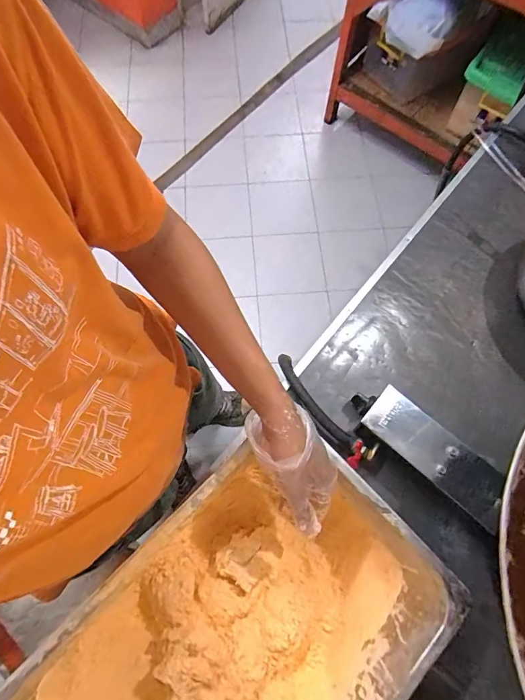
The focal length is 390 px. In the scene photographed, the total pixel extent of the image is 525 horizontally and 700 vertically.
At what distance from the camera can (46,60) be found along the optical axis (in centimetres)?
22.1

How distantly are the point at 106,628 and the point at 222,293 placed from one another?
510 millimetres

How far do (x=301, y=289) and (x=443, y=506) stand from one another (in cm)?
121.6

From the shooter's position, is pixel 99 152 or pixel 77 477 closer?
pixel 99 152

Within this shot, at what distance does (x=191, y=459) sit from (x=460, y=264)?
113.5 cm

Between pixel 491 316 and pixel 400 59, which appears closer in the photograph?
pixel 491 316

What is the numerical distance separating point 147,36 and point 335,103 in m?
1.055

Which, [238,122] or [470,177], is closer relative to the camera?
[470,177]

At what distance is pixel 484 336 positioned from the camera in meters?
0.774

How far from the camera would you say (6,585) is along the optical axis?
0.329 meters

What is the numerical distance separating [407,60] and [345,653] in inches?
75.94

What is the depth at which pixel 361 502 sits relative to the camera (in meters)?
0.554

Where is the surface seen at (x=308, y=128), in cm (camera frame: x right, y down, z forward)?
(25.2, -120.7, 205.9)

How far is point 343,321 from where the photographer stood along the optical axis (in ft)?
2.560

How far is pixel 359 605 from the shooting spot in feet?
1.983

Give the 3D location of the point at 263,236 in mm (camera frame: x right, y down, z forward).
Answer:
(6, -525, 1769)

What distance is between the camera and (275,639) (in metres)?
0.543

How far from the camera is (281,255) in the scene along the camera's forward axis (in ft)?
5.759

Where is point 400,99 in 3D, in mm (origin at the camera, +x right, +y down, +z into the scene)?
(626, -1141, 1725)

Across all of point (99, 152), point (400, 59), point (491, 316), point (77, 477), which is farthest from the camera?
point (400, 59)

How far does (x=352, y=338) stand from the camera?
0.771 m

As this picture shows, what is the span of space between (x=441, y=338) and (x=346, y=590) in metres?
0.471

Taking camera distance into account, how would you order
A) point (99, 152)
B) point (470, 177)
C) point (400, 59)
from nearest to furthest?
1. point (99, 152)
2. point (470, 177)
3. point (400, 59)
